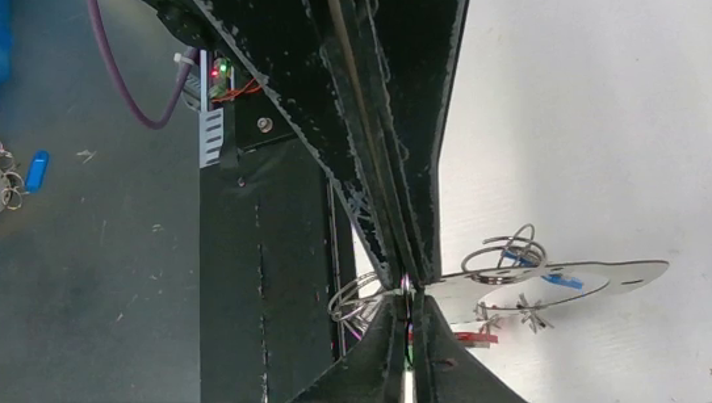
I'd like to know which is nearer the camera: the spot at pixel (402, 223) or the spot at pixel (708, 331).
The spot at pixel (402, 223)
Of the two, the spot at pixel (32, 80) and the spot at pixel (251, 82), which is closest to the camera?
The spot at pixel (251, 82)
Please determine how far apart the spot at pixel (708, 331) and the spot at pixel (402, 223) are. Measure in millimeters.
297 millimetres
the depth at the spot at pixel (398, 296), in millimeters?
138 millimetres
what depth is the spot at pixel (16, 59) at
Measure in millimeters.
739 millimetres
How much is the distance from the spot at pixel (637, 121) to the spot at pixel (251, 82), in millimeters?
333 millimetres
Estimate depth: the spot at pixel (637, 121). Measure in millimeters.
382 millimetres
